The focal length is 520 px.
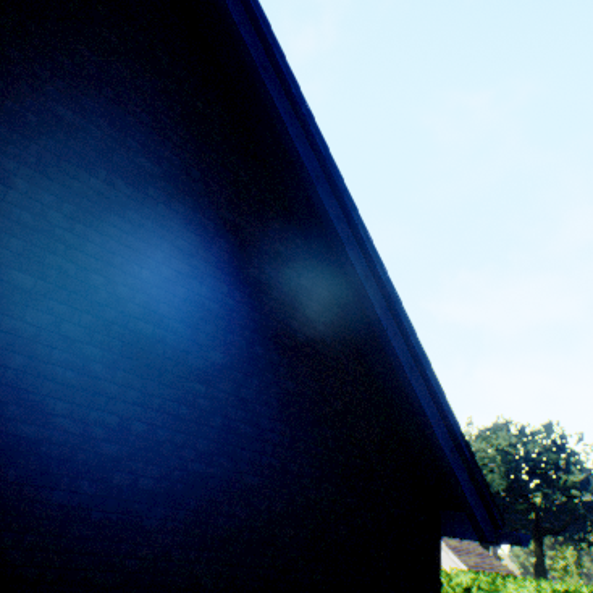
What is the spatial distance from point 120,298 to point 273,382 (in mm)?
1584

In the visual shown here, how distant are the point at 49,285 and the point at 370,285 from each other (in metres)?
2.90

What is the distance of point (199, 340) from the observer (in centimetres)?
392

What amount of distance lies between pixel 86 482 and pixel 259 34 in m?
3.74

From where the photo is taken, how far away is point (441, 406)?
5.36m

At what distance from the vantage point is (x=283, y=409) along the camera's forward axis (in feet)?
14.7

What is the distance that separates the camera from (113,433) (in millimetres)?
3239

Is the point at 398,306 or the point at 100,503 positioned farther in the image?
the point at 398,306

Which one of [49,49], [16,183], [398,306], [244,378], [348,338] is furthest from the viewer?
[348,338]

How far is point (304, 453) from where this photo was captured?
4.56 metres

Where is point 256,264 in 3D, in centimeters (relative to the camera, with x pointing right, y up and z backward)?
(-37, 29, -457)

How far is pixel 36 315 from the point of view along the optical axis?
9.83 feet

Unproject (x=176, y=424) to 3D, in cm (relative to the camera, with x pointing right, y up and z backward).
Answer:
(-85, -90, -362)

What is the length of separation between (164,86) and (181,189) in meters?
0.90

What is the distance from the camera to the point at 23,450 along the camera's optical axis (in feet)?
9.20

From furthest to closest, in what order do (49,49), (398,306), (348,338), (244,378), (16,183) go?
(348,338)
(398,306)
(244,378)
(49,49)
(16,183)

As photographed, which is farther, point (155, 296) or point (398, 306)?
point (398, 306)

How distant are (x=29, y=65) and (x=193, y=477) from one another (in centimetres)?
303

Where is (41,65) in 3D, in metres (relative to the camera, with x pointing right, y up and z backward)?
(-1.74, 1.57, -3.34)

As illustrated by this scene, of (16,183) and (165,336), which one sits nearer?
(16,183)

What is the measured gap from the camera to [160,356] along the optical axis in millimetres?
3622

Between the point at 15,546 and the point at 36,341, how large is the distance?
1.11m

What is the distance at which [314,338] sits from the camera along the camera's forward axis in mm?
4985
